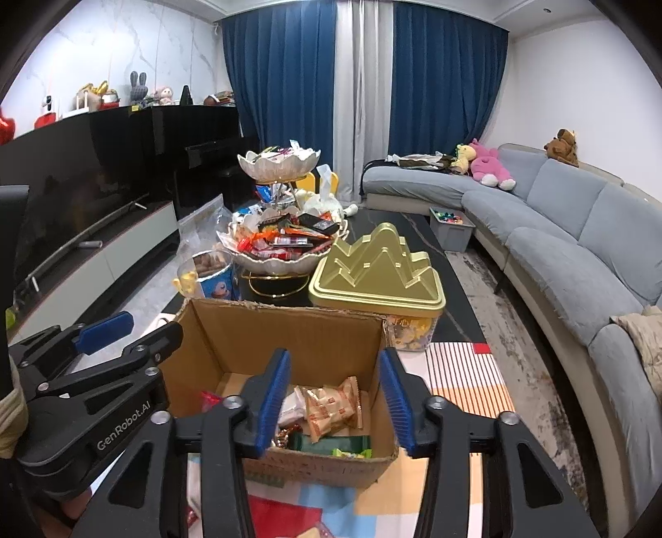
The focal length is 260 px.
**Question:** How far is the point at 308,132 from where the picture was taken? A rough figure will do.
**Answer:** 2.2 m

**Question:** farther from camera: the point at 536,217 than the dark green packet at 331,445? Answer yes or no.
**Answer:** yes

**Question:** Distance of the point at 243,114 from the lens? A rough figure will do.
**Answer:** 2.2 m

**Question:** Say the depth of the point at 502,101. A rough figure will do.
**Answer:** 1.8 m

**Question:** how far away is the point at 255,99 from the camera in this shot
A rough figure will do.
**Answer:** 2.0 m

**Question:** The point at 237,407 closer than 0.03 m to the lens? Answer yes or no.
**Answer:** no

